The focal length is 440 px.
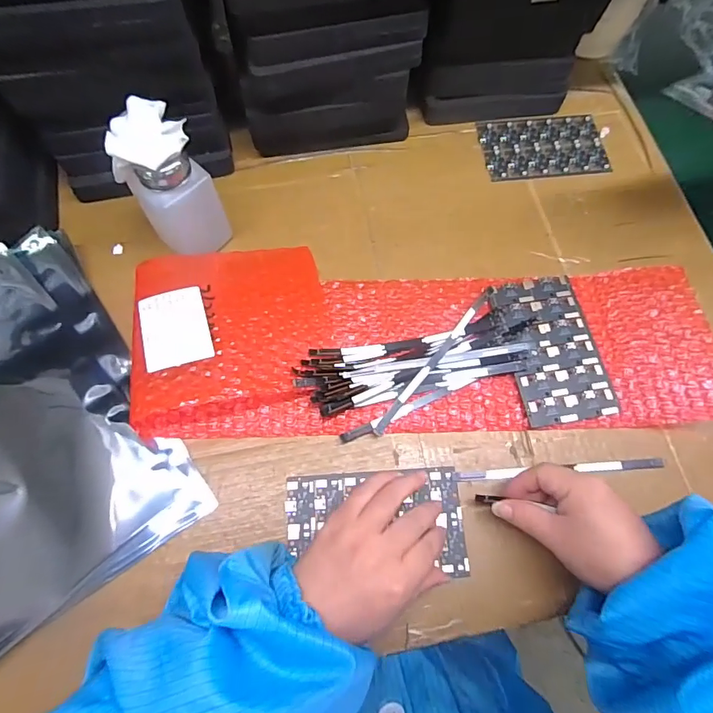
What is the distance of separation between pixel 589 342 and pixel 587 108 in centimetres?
29.8

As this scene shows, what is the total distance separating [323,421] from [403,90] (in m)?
0.32

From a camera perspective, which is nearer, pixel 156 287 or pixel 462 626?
pixel 462 626

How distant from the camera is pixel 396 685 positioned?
350 millimetres

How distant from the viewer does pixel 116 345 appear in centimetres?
38.4

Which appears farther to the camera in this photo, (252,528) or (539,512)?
(252,528)

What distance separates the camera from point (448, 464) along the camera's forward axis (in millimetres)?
358

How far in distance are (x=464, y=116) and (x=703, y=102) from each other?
0.23m

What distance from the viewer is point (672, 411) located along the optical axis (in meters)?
0.36

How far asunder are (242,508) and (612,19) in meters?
0.62

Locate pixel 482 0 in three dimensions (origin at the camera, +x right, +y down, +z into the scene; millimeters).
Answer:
(109, -309, 386)

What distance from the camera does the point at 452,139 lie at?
48.1cm

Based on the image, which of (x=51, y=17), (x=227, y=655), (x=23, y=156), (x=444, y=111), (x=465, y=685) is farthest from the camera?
(x=444, y=111)

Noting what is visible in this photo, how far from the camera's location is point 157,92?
0.36m

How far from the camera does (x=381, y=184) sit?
45.9 centimetres

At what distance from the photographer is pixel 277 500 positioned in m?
0.35

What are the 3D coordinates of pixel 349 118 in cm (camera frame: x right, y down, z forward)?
(-0.7, -23.2, 43.4)

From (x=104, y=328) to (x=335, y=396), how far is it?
21.3 cm

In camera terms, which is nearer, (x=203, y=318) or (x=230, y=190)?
(x=203, y=318)

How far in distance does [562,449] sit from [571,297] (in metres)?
0.14

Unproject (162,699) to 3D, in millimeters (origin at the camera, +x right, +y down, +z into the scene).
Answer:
(-97, 171, 222)

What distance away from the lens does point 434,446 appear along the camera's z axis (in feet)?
1.19

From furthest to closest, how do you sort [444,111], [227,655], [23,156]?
[444,111]
[23,156]
[227,655]
